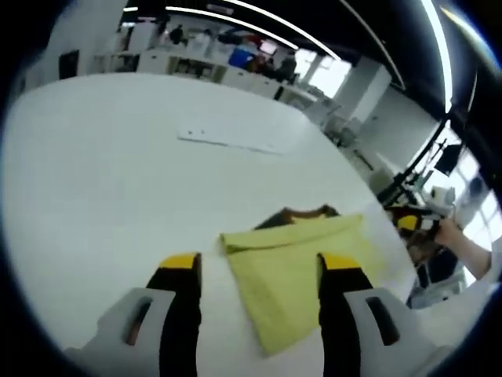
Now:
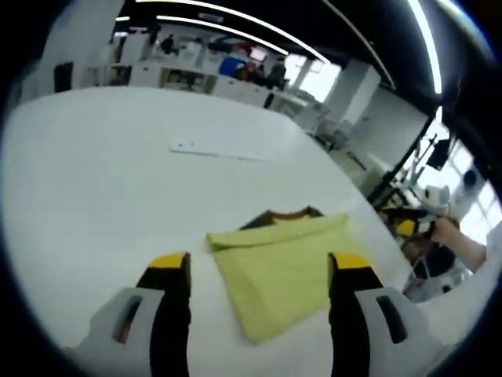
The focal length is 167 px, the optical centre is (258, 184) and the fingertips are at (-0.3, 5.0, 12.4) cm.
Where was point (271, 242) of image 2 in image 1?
[289, 243]
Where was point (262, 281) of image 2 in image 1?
[279, 286]
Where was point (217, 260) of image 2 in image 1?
[230, 261]
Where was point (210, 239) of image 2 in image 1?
[224, 240]
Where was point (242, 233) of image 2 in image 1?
[258, 233]
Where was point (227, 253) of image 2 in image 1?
[241, 255]
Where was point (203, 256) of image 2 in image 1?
[215, 256]
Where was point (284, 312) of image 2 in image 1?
[301, 319]
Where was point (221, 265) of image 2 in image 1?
[234, 267]
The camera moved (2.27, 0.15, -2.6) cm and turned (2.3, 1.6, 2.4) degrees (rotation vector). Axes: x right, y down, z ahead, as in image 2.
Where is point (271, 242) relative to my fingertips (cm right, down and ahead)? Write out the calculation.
In image 1: (289, 243)
Lens distortion: small
Without the rotation = (289, 243) rotated by (-2.3, -1.6, -2.4) degrees = (287, 249)
Shift in x = 287 - 271 = 16 px
Pixels from centre = 287 - 258 = 29 px
Depth = (focal length * move right - pixels from centre * move ahead) / shift = (167 * 2.27 - 29 * (-2.6)) / 16 = (379.09 - (-75.4)) / 16 = 454.49 / 16 = 28.4 cm
Right of the camera: about 2.4 cm
Down from the camera: about 10.3 cm
Offset = (right, down, depth) - fingertips = (2.4, 10.3, 28.4) - (-0.3, 5.0, 12.4) = (2.7, 5.3, 16.0) cm
Would closing now pinch that exact spot? no
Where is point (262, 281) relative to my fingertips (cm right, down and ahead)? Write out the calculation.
In image 1: (279, 286)
Lens distortion: too large to triangulate
Depth: about 22.0 cm
Right of the camera: about 0.6 cm
Down from the camera: about 14.5 cm
Offset = (right, down, depth) - fingertips = (0.6, 14.5, 22.0) - (-0.3, 5.0, 12.4) = (0.9, 9.5, 9.6) cm
Would closing now pinch that exact spot? no
